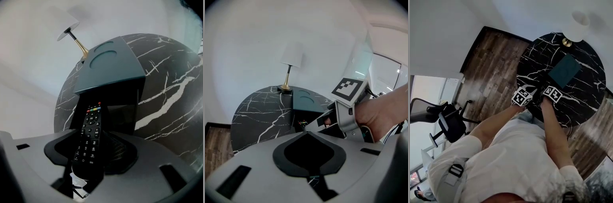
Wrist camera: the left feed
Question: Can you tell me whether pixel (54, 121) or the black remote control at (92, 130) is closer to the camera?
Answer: I'd say the black remote control at (92, 130).

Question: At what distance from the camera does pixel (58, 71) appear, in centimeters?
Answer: Roughly 47.1 cm.

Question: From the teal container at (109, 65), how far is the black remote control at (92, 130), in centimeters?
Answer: About 13.2 cm apart.

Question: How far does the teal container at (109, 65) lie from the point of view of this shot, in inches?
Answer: It's 4.6 in away.

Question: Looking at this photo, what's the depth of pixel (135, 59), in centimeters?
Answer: Roughly 9.3 cm from the viewpoint.

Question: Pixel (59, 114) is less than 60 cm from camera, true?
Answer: yes

